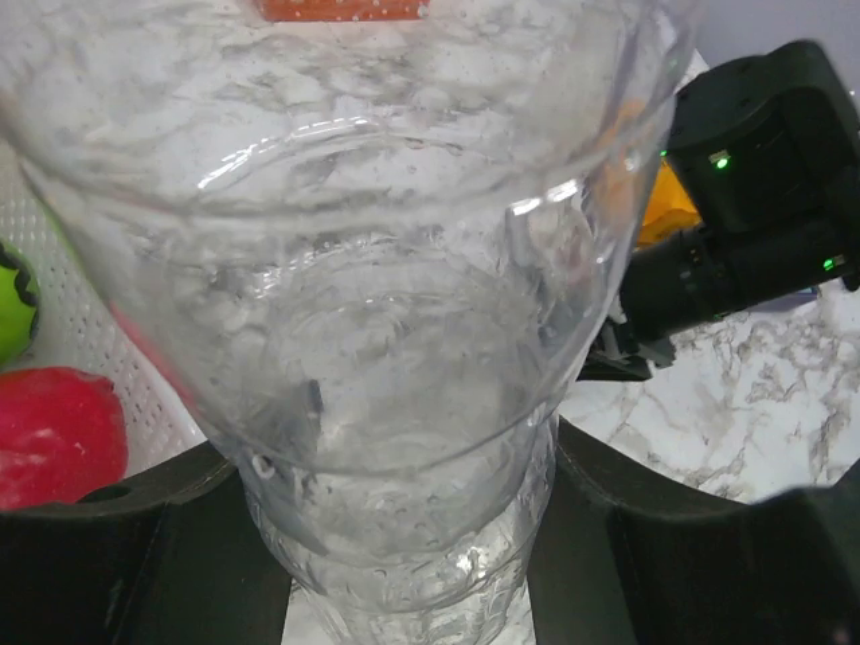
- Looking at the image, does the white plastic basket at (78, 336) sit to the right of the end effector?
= no
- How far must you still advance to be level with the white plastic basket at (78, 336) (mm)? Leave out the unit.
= 96
